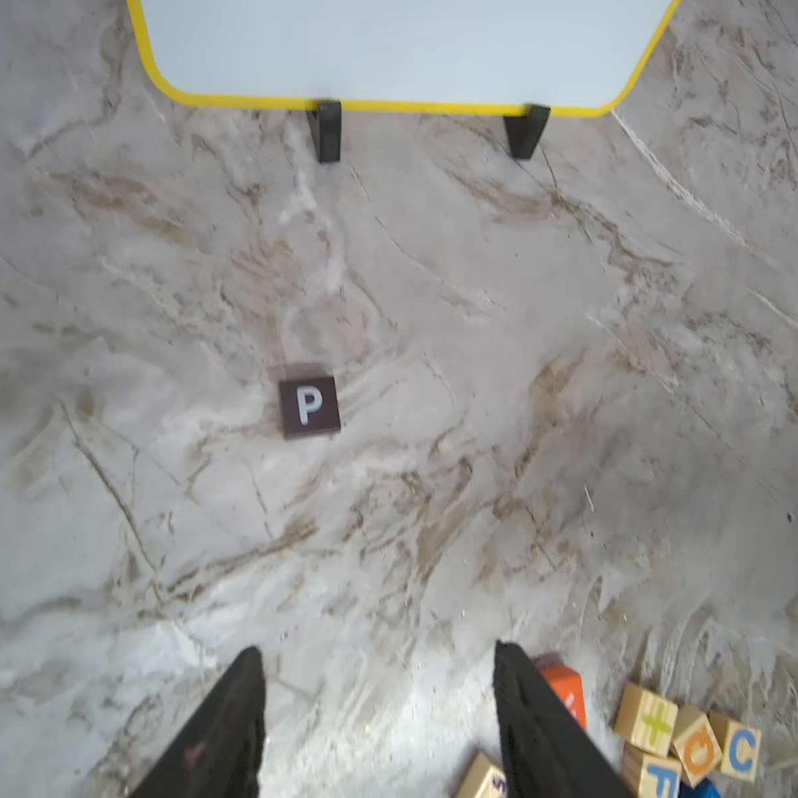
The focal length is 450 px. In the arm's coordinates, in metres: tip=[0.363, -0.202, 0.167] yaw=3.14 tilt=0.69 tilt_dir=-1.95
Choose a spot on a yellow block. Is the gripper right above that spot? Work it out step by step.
Yellow block: pixel (652, 774)
Going straight down, the gripper lands at: (302, 564)
Offset right in the image ≈ 0.210 m
Offset up in the image ≈ -0.123 m
Image right, in the arm's axes = (cos(yaw), sin(yaw)) = (cos(3.14), sin(3.14)) = (-1.000, 0.002)
Image up, in the arm's axes = (-sin(yaw), cos(yaw)) = (-0.002, -1.000)
Move = offset right · image right + offset up · image up = 0.210 · (-1.000, 0.002) + (-0.123) · (-0.002, -1.000) = (-0.210, 0.123) m
Target = tip + move = (0.363, -0.202) + (-0.210, 0.123) = (0.153, -0.079) m
Distance to move = √((-0.210)² + 0.123²) = 0.243 m
Lined up (within 0.02 m)? 0.243 ≥ 0.02, so no
